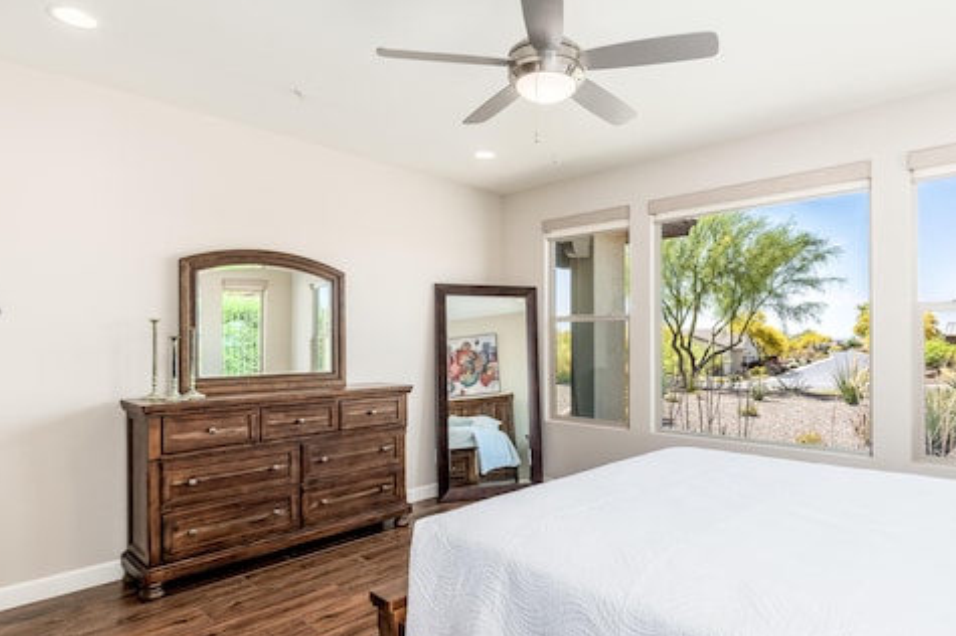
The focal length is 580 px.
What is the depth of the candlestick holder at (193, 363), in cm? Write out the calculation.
Opposite edges: (189, 328), (195, 398)
Physical size ≈ 39.8 cm
Size in pixels = √((195 − 189)² + (398 − 328)²) = 70 px
Depth = focal length × physical size / size in pixels = 580 × 39.8 / 70 = 329.8 cm
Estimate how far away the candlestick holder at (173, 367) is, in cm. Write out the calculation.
Opposite edges: (173, 334), (173, 399)
Physical size ≈ 36.0 cm
Size in pixels = 399 − 334 = 65 px
Depth = focal length × physical size / size in pixels = 580 × 36.0 / 65 = 321.2 cm
